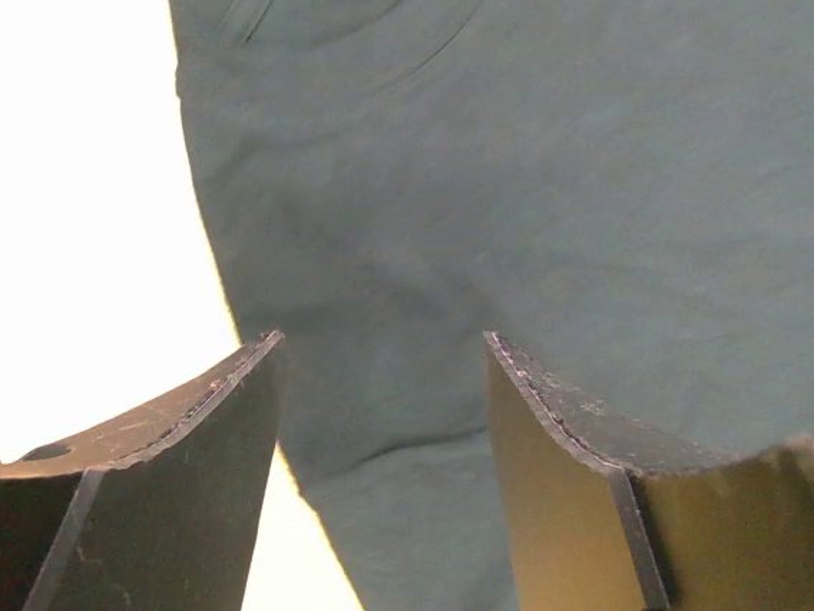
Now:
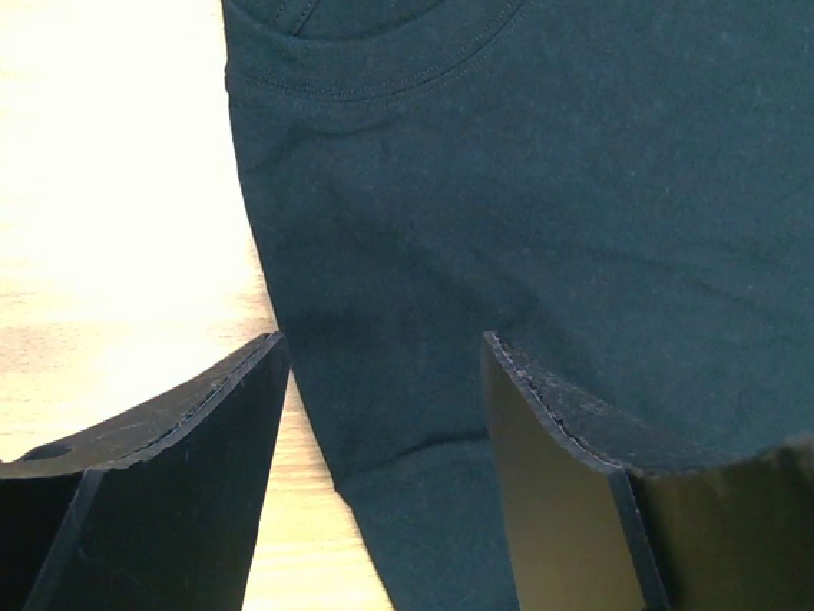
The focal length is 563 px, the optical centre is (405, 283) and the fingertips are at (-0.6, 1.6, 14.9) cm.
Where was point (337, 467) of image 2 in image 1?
[300, 473]
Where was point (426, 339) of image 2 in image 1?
[383, 346]
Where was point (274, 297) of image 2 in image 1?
[233, 306]
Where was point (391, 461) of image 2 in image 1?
[354, 466]
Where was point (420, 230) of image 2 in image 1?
[375, 239]
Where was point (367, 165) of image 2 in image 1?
[321, 175]
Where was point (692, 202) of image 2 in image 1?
[648, 205]
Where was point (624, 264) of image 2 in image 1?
[579, 267]
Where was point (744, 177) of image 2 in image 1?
[698, 179]
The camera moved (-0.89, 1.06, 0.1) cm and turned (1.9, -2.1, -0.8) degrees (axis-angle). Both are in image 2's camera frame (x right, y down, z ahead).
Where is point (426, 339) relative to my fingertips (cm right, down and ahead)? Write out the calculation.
In image 1: (383, 346)
Lens distortion: small
With the camera's turn undone = (383, 346) rotated by (-1.9, 2.1, 0.8) degrees = (403, 365)
Parallax in y = 365 - 339 = 26 px
Pixels from centre = 365 - 283 = 82 px
Depth = (focal length * move down - pixels from centre * move ahead) / parallax = (563 * 1.06 - 82 * 0.1) / 26 = (596.78 - 8.2) / 26 = 588.58 / 26 = 22.6 cm
Right of the camera = (x - centre x) * depth / focal length = (426 - 405) * 22.6 / 563 = 0.8 cm
Down from the camera = (y - centre y) * depth / focal length = (339 - 283) * 22.6 / 563 = 2.2 cm
From the fingertips = (right, down, depth) - fingertips = (0.8, 2.2, 22.6) - (-0.6, 1.6, 14.9) = (1.4, 0.6, 7.7) cm
Is that point where the fingertips would close? no
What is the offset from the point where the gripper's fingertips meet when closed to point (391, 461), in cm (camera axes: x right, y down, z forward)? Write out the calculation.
In image 1: (354, 466)
Lens distortion: small
With the camera's turn undone = (354, 466) rotated by (-1.9, 2.1, 0.8) degrees = (372, 486)
Parallax in y = 486 - 461 = 25 px
Pixels from centre = 486 - 283 = 203 px
Depth = (focal length * move down - pixels from centre * move ahead) / parallax = (563 * 1.06 - 203 * 0.1) / 25 = (596.78 - 20.3) / 25 = 576.48 / 25 = 23.1 cm
Right of the camera = (x - centre x) * depth / focal length = (391 - 405) * 23.1 / 563 = -0.6 cm
Down from the camera = (y - centre y) * depth / focal length = (461 - 283) * 23.1 / 563 = 7.3 cm
From the fingertips = (right, down, depth) - fingertips = (-0.6, 7.3, 23.1) - (-0.6, 1.6, 14.9) = (0.0, 5.7, 8.2) cm
Is that point where the fingertips would close? no
